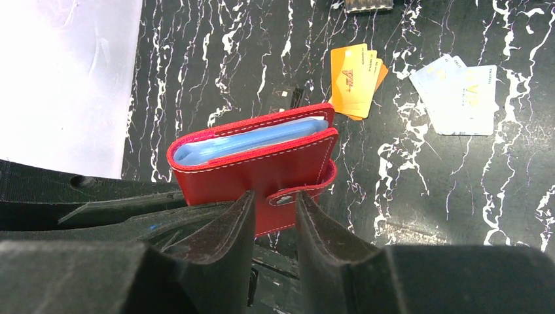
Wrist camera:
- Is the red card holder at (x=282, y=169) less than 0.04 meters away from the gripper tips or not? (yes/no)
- Yes.
